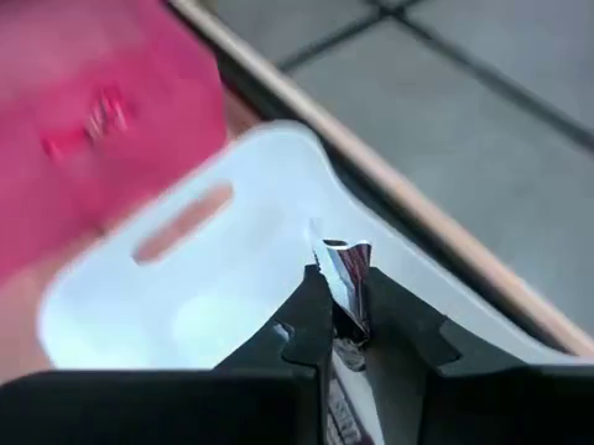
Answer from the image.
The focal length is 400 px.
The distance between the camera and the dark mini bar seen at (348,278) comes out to 96 mm.
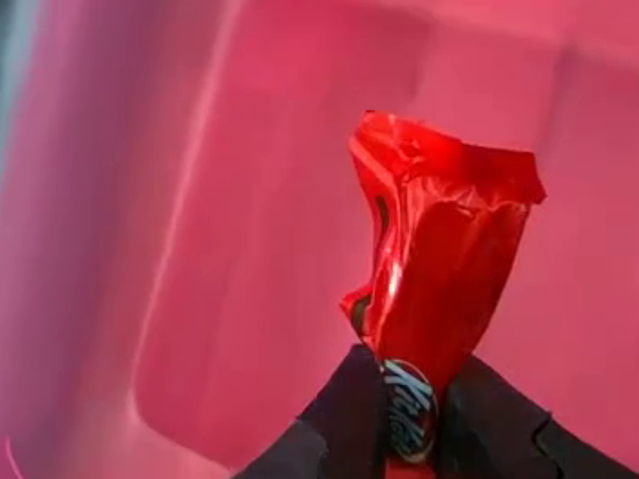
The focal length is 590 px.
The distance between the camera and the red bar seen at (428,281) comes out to 86 mm.
